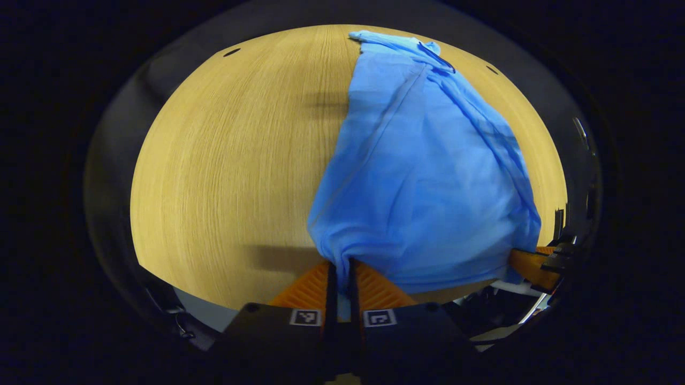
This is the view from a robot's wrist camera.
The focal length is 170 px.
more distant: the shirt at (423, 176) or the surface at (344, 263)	The shirt at (423, 176).
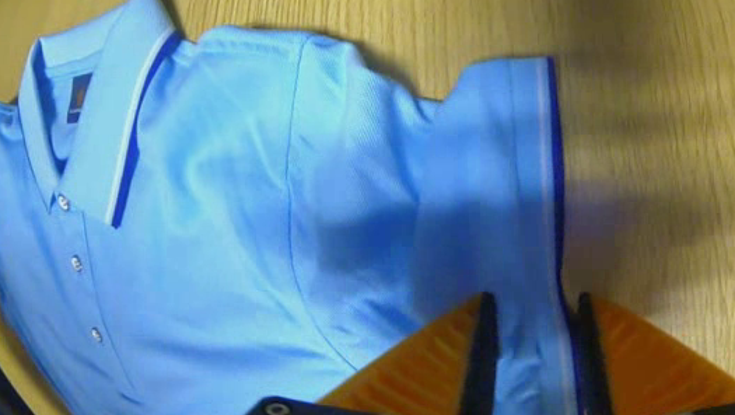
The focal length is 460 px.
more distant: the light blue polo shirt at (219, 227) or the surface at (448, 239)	The light blue polo shirt at (219, 227).
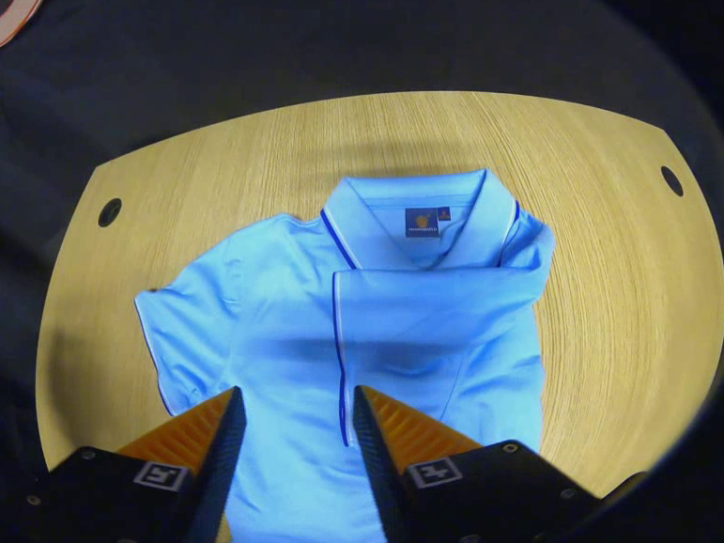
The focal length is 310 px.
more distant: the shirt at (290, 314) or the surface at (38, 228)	The surface at (38, 228).
